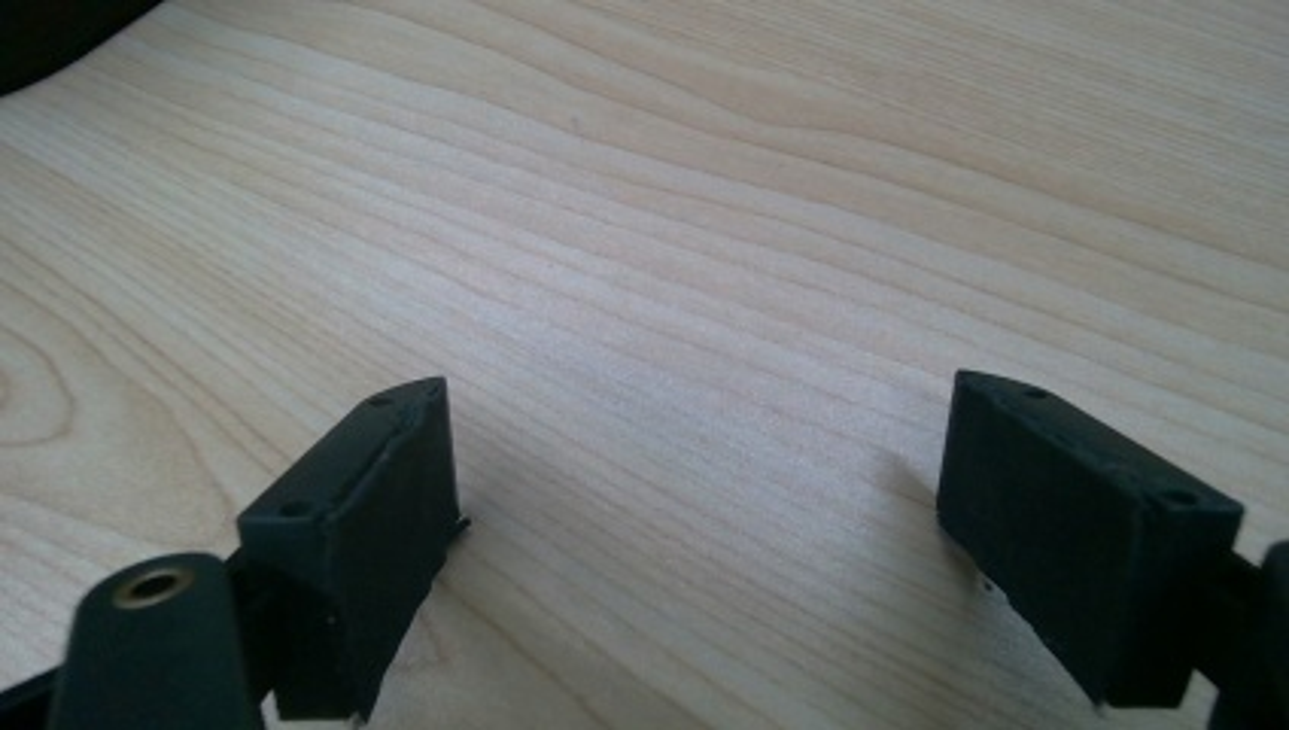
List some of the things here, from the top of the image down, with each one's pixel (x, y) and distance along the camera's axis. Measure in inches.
black object: [1117, 558], 2.8 in
black object: [335, 561], 2.7 in

